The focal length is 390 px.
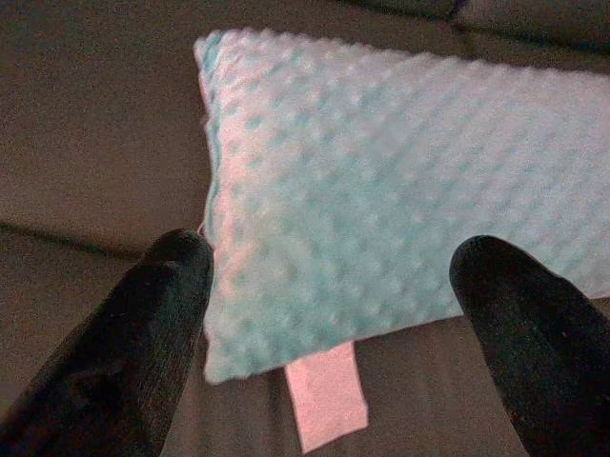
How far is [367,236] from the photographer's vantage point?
0.726 feet

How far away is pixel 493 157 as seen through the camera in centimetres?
26.4

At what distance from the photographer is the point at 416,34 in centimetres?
46.2

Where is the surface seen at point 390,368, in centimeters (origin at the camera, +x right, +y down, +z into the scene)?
(5.9, 9.9, 27.6)

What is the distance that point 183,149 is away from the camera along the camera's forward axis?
304mm

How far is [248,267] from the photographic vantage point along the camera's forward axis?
0.22 m

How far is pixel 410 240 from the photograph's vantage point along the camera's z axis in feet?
0.75

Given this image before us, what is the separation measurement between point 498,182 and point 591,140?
0.10 m

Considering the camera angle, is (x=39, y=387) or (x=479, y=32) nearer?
(x=39, y=387)

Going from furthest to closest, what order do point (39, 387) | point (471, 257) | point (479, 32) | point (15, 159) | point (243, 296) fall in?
point (479, 32)
point (15, 159)
point (243, 296)
point (471, 257)
point (39, 387)

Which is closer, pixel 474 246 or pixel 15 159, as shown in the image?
pixel 474 246

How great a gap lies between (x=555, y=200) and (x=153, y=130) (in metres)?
0.30

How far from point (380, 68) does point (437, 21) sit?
0.30m

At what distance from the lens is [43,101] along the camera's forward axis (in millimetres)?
292

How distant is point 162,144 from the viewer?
0.30 metres

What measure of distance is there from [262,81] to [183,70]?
0.12 metres

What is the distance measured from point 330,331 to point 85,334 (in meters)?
0.18

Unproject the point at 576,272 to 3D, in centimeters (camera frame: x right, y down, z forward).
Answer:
(19.5, 3.1, 27.9)

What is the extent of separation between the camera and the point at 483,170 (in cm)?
25.9

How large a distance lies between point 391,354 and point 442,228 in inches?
4.04

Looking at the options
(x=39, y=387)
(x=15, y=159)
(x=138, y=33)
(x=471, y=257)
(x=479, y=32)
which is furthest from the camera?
(x=479, y=32)

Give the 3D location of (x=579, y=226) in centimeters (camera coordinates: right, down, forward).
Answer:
(19.3, -0.3, 27.3)

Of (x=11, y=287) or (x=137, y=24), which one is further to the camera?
(x=137, y=24)
